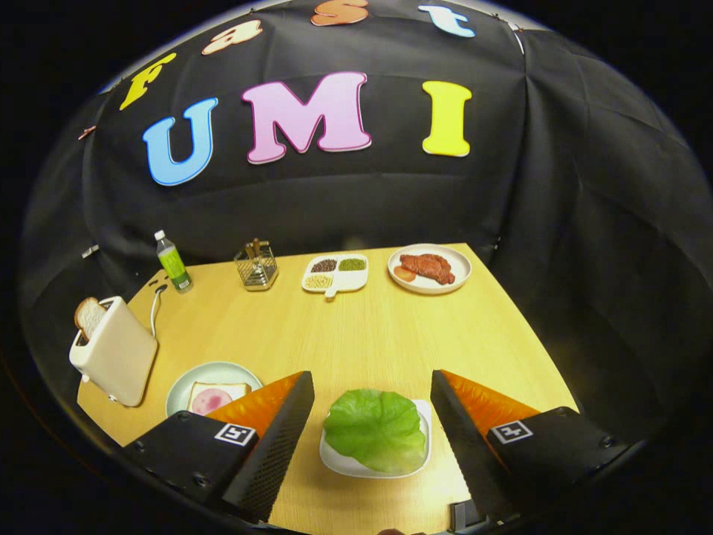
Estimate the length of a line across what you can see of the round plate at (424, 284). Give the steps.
Real size: about 19.9 cm
Edges: (388, 268), (471, 268)
Apparent size = 471 - 388 = 83 px
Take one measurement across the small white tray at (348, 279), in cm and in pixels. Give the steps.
Real size: about 16.0 cm
Edges: (302, 278), (368, 273)
Apparent size = sqrt((368 - 302)^2 + (278 - 273)^2) = 66 px
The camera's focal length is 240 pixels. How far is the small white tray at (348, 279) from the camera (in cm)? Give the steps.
Distance from the camera = focal length * real size / apparent size = 240 * 16.0 / 66 = 58.2 cm
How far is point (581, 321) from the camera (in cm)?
61.2
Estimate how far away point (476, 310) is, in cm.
45.7
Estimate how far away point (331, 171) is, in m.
0.63
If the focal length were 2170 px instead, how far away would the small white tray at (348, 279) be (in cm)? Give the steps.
Distance from the camera = focal length * real size / apparent size = 2170 * 16.0 / 66 = 526.1 cm
